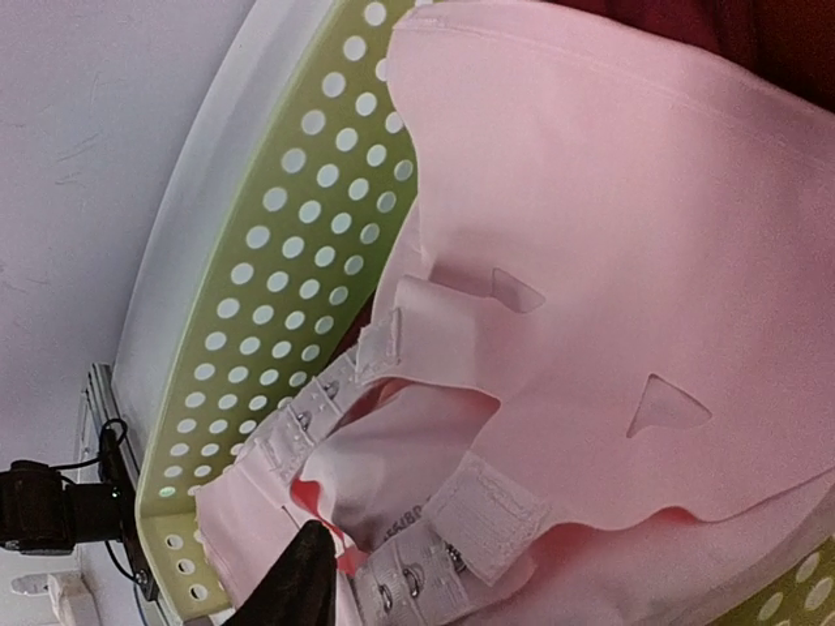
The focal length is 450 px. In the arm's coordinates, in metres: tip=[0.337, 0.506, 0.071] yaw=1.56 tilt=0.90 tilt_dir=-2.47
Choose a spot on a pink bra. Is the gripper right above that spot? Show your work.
Pink bra: at (587, 261)
Going straight down, the gripper lands at: (410, 538)
Offset right in the picture ≈ 0.037 m
Offset up in the picture ≈ 0.063 m
Picture right, in the arm's axes = (cos(yaw), sin(yaw)) = (cos(1.56), sin(1.56)) = (0.011, 1.000)
Picture up, in the arm's axes = (-sin(yaw), cos(yaw)) = (-1.000, 0.011)
Move = offset right · picture right + offset up · picture up = 0.037 · (0.011, 1.000) + 0.063 · (-1.000, 0.011) = (-0.063, 0.038) m
Goal = tip + move = (0.337, 0.506) + (-0.063, 0.038) = (0.274, 0.544) m
Length of the move = √((-0.063)² + 0.038²) = 0.074 m
Lined up (within 0.02 m)? 0.074 ≥ 0.02, so no
